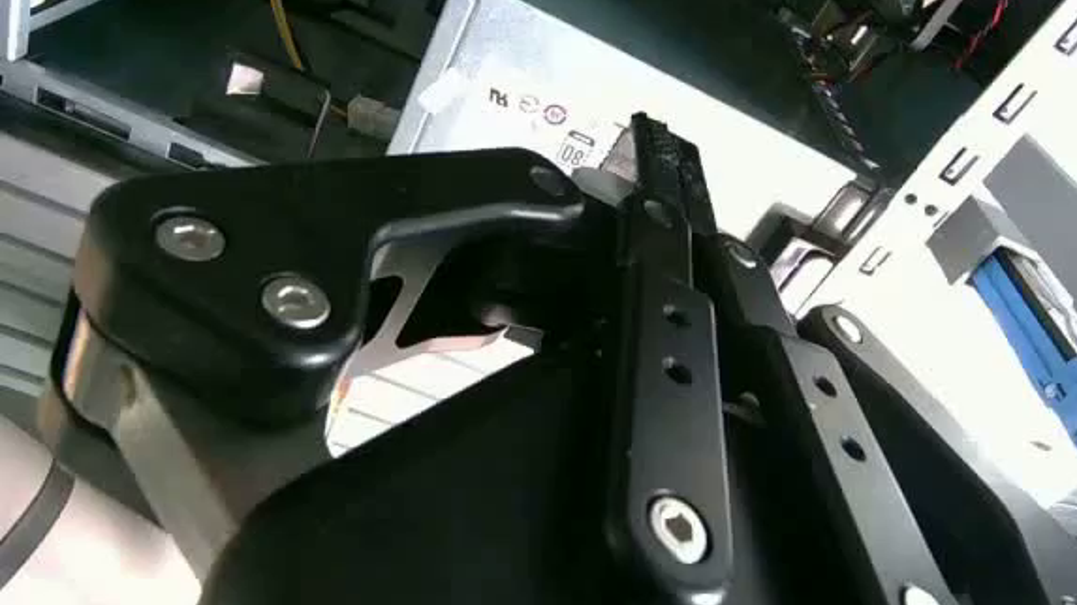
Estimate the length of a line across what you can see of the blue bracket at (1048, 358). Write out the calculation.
Real size ~ 2.1 cm
Opposite edges: (1028, 372), (1070, 344)
Apparent size = sqrt((1070 - 1028)**2 + (372 - 344)**2) = 50 px
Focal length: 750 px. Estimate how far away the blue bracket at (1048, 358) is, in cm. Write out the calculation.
Depth = focal length * real size / apparent size = 750 * 2.1 / 50 = 31.5 cm
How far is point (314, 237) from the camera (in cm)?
8.1
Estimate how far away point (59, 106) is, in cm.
21.4
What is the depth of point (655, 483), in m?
0.066
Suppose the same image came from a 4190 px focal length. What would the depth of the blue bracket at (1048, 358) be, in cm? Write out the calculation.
Depth = focal length * real size / apparent size = 4190 * 2.1 / 50 = 176.0 cm
